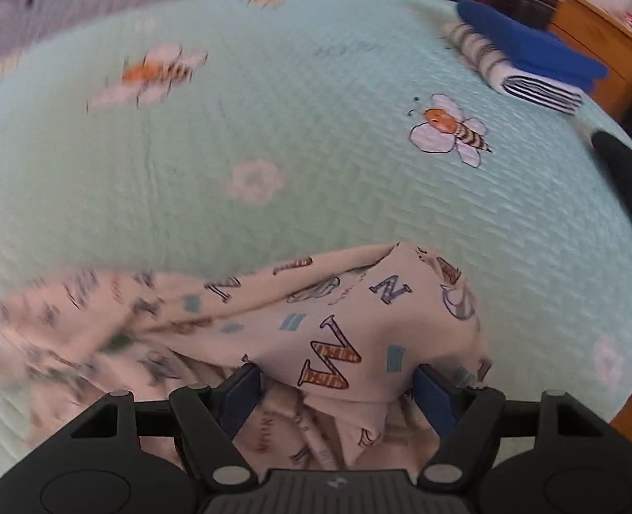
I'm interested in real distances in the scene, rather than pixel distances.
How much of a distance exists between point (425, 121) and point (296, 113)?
143 mm

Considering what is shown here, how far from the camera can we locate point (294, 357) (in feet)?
0.463

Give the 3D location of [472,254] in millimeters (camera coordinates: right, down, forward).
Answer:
(124, -3, 268)

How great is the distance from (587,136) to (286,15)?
0.554 m

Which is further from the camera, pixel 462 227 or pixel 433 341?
pixel 462 227

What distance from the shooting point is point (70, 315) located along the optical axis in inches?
7.44

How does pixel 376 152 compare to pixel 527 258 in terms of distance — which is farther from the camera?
pixel 376 152

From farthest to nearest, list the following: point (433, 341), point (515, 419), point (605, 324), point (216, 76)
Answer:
point (216, 76) > point (605, 324) > point (433, 341) > point (515, 419)

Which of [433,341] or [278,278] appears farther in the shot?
[278,278]

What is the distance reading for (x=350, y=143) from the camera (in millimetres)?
327

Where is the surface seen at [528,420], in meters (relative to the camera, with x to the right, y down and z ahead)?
(0.058, 0.044, 0.078)

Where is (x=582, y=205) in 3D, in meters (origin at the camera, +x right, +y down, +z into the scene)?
(0.311, -0.067, 0.335)

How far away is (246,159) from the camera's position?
0.986 feet

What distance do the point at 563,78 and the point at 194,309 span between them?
592 millimetres

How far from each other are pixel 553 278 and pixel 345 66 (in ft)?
1.171

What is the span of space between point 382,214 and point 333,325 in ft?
0.525

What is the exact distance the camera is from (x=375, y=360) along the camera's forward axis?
13.5 cm

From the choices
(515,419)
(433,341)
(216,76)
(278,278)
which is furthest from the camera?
(216,76)

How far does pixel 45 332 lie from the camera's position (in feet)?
0.605

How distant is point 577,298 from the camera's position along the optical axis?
256 mm

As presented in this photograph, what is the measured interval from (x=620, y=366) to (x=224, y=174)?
38.7 centimetres

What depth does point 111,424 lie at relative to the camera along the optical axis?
79 mm

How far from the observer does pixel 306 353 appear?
5.51 inches
